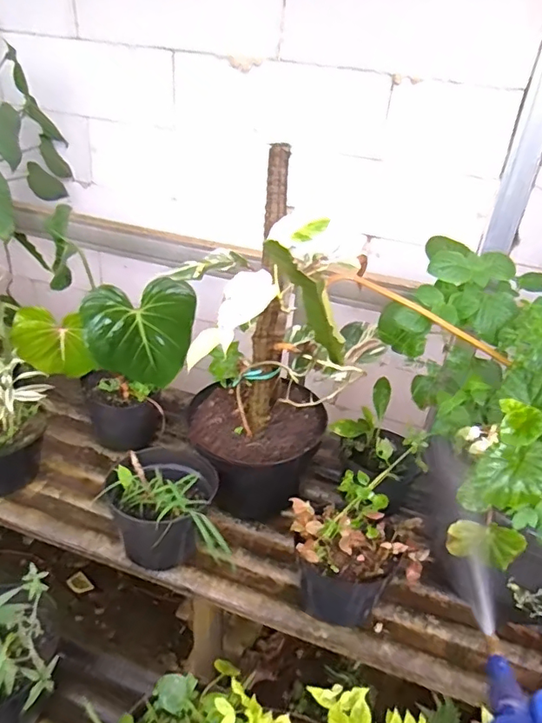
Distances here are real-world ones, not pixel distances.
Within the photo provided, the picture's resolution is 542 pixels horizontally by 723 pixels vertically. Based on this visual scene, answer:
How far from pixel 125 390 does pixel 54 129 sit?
3.031 feet

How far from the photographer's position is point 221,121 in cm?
149.1

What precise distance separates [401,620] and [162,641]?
0.953 meters

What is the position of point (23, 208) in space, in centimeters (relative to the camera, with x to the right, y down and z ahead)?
(-67.3, -41.4, 144.2)

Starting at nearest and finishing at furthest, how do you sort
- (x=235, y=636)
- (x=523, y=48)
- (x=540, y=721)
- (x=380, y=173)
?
(x=540, y=721), (x=523, y=48), (x=380, y=173), (x=235, y=636)

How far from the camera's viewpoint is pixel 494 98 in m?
1.270

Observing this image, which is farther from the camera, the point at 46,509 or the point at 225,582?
the point at 46,509

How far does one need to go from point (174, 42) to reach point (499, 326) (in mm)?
1182

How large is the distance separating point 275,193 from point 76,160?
1028 millimetres

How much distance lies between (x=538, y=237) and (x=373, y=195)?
43.8cm

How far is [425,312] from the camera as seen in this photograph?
830 millimetres

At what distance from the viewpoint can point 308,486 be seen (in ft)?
3.747

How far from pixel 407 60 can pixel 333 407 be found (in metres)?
1.056

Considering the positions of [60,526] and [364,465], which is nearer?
[60,526]

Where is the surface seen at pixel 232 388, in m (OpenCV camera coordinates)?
(-0.080, 0.057, 1.105)

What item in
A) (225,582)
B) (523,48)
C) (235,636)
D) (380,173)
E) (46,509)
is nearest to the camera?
(225,582)

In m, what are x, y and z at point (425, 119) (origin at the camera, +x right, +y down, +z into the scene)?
(0.387, -0.607, 1.332)

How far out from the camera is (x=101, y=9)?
143.7 cm

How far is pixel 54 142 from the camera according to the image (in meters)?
1.583

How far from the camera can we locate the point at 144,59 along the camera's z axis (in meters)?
1.484

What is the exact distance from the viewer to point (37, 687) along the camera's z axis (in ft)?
2.466

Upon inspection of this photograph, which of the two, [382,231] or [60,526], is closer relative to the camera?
[60,526]

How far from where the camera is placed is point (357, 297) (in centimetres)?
112.0
